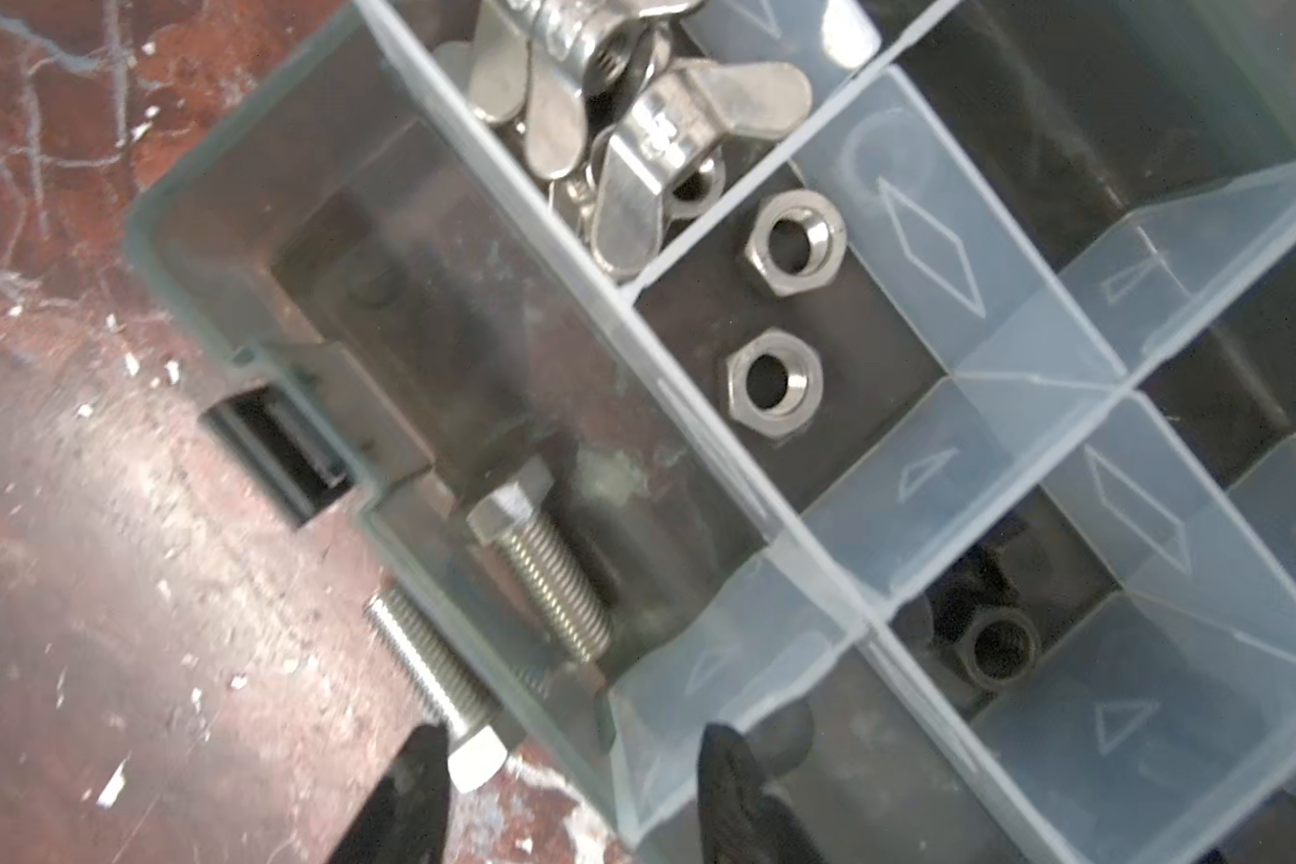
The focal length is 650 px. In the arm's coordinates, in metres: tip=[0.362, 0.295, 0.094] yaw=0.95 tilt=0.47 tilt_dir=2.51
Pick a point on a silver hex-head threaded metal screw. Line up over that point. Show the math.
Silver hex-head threaded metal screw: at (509, 523)
Going straight down, the gripper lands at: (557, 604)
Gap right in the picture ≈ -0.012 m
Gap up in the picture ≈ 0.021 m
Picture right, in the arm's axes = (cos(yaw), sin(yaw)) = (cos(0.95), sin(0.95)) = (0.582, 0.813)
Picture up, in the arm's axes = (-sin(yaw), cos(yaw)) = (-0.813, 0.582)
Move = gap right * picture right + gap up * picture up = -0.012 * (0.582, 0.813) + 0.021 * (-0.813, 0.582) = (-0.024, 0.002) m
Target = tip + move = (0.362, 0.295) + (-0.024, 0.002) = (0.338, 0.297) m
Distance to move = sqrt((-0.024)^2 + 0.002^2) = 0.024 m
Lined up already (within 0.02 m)? 0.024 >= 0.02, so no
